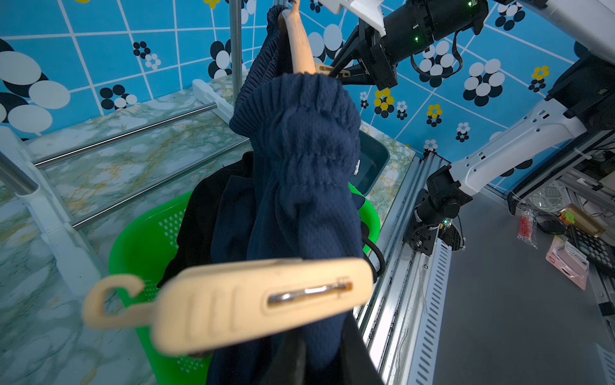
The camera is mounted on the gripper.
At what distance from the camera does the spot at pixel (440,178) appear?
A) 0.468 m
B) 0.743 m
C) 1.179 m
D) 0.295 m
A
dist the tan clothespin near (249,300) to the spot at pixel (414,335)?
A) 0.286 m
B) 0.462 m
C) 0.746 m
B
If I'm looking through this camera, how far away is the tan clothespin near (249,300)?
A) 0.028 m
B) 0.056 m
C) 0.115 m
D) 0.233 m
B
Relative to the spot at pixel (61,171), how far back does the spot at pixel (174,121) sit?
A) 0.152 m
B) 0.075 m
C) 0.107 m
A
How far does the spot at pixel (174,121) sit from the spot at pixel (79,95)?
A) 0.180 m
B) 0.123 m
A
